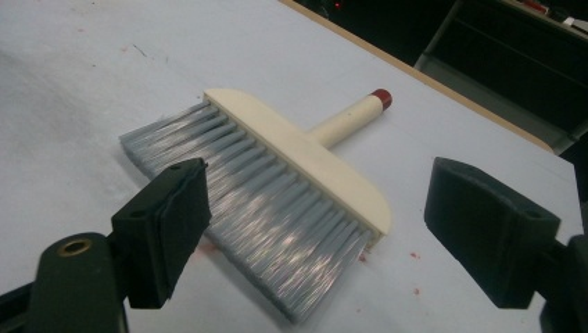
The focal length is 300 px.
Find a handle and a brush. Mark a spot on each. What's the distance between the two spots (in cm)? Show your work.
Handle: at (340, 126), depth ≈ 24.7 cm
Brush: at (301, 212), depth ≈ 17.8 cm
Offset in the image plane ≈ 6.9 cm
Depth offset = 24.7 - 17.8 = 6.9 cm
Straight-line distance = √(offset in the image plane² + depth offset²) = √(6.9² + 6.9²) = 9.8 cm
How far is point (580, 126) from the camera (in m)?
1.329
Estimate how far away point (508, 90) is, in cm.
142.2
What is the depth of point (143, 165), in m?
0.174
